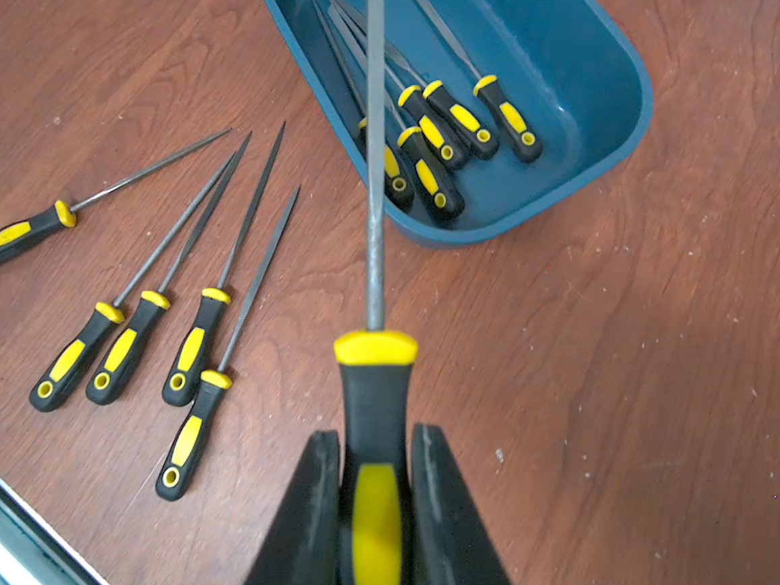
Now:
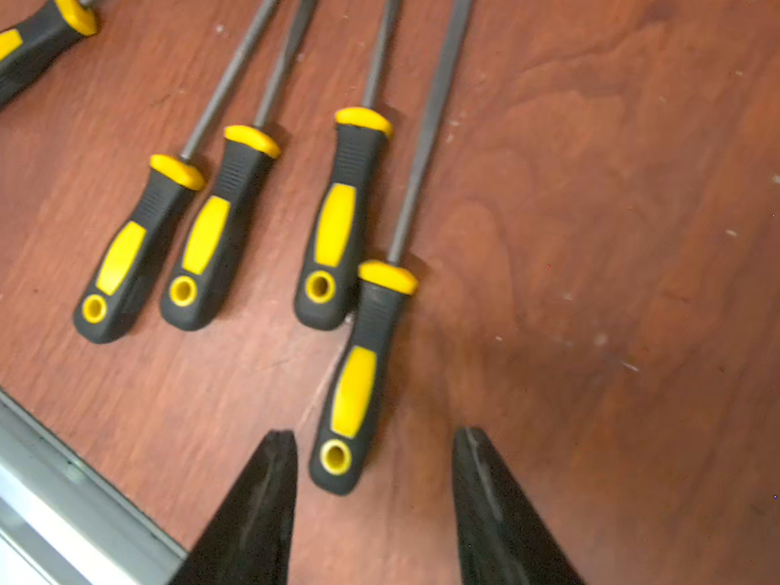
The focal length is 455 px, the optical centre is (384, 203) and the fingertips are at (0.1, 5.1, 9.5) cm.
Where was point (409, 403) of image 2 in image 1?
[220, 450]
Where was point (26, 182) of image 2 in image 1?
[10, 309]
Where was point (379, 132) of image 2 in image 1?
[223, 302]
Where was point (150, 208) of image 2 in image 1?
[90, 332]
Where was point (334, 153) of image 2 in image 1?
[198, 310]
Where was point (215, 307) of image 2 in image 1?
[118, 392]
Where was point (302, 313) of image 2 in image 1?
[166, 396]
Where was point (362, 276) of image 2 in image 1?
[202, 378]
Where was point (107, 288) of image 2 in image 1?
[55, 378]
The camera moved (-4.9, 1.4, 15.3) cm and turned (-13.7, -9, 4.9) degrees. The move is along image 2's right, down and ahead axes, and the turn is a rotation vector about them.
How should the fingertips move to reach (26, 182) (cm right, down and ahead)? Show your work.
Same point in image 1: (10, 309)
Lens distortion: small
Without the rotation = (10, 309) rotated by (13.7, 9, -4.9) degrees = (130, 218)
Parallax in x = 130 − 26 = 104 px
Pixels from centre = 130 − 384 = -254 px
Depth = (focal length × move right − pixels from centre × move ahead) ÷ parallax = (455 × (-4.9) − (-254) × 15.3) ÷ 104 = (-2229.5 − (-3886.2)) ÷ 104 = 1656.7 ÷ 104 = 15.9 cm
Right of the camera = (x − centre x) × depth ÷ focal length = (26 − 384) × 15.9 ÷ 455 = -12.5 cm
Down from the camera = (y − centre y) × depth ÷ focal length = (182 − 203) × 15.9 ÷ 455 = -0.7 cm
From the fingertips = (right, down, depth) − fingertips = (-12.5, -0.7, 15.9) − (0.1, 5.1, 9.5) = (-12.6, -5.8, 6.4) cm
Between the fingers? no
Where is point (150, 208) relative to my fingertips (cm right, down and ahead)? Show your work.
Same point in image 1: (90, 332)
Lens distortion: small, but non-square pixels can throw off triangulation
Depth ≈ 14.6 cm
Right of the camera = (x − centre x) × depth ÷ focal length = (150 − 384) × 14.6 ÷ 455 = -7.5 cm
Down from the camera = (y − centre y) × depth ÷ focal length = (208 − 203) × 14.6 ÷ 455 = 0.2 cm
From the fingertips = (right, down, depth) − fingertips = (-7.5, 0.2, 14.6) − (0.1, 5.1, 9.5) = (-7.6, -4.9, 5.1) cm
Between the fingers? no
